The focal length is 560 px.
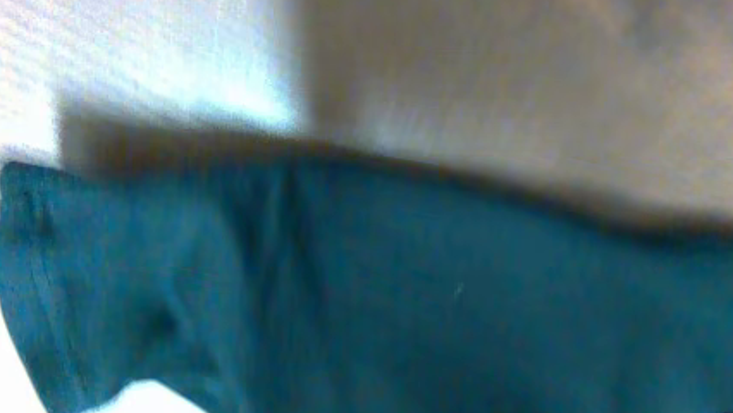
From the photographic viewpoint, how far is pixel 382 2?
0.157 m

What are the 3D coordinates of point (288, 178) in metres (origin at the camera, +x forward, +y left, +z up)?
(0.170, 0.022, 0.008)

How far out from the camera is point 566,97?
16.1cm

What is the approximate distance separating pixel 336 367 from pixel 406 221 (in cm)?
5.5

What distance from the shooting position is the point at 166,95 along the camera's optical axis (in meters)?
0.167

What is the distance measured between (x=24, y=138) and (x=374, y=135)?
0.098 metres

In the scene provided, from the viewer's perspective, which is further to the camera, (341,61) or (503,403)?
(503,403)

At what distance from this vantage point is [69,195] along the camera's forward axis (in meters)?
0.172

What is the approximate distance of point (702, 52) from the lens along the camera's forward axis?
0.511 feet

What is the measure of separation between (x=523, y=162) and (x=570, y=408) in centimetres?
9.2

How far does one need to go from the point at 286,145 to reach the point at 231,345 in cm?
6.7

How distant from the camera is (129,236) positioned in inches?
6.88

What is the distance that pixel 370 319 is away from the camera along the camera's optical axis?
180mm

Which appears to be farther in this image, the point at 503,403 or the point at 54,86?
the point at 503,403

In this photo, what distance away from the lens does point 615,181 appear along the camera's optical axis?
0.167m

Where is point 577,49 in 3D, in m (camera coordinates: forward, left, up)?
(0.158, -0.061, 0.045)

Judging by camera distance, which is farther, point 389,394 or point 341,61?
point 389,394

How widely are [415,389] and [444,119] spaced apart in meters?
0.091

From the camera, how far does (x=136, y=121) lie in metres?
0.169

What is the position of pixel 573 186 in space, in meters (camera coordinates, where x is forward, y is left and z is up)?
(0.168, -0.065, 0.006)

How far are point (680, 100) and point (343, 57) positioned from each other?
0.101 m
